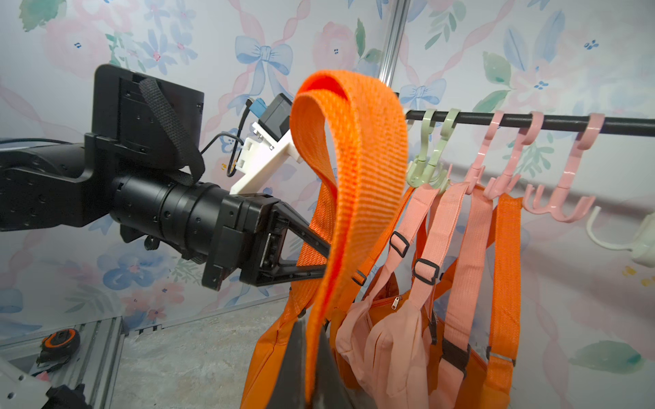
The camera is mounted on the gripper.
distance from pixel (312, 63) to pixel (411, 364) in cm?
About 64.8 centimeters.
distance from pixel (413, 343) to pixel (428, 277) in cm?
About 8.7 centimeters.
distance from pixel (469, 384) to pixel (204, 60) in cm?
About 76.4 centimeters.
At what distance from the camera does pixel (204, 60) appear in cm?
48.9 centimeters, roughly.
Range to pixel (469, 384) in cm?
Around 38.7 centimeters.
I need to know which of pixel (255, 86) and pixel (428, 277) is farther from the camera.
That would be pixel (255, 86).
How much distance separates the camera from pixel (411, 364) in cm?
31.1 centimeters.
